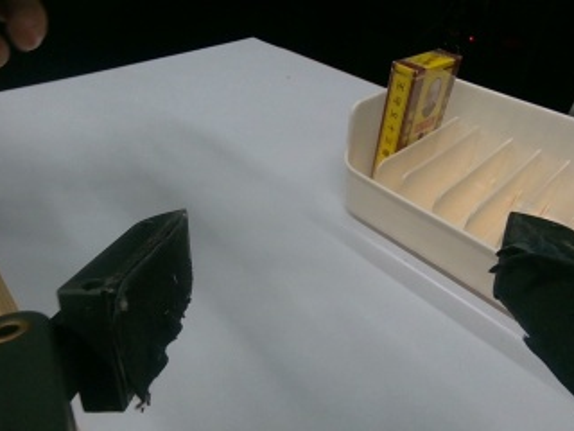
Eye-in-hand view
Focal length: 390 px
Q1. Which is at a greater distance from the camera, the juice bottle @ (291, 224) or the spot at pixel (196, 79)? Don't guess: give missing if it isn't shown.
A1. missing

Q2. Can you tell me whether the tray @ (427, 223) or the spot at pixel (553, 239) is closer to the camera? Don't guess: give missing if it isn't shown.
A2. The spot at pixel (553, 239) is closest.

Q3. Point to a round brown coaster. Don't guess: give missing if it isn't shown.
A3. missing

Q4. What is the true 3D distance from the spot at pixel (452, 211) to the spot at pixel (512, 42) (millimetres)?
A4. Estimated: 2062 mm.

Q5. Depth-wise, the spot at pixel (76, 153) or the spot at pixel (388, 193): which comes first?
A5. Should be the spot at pixel (388, 193).

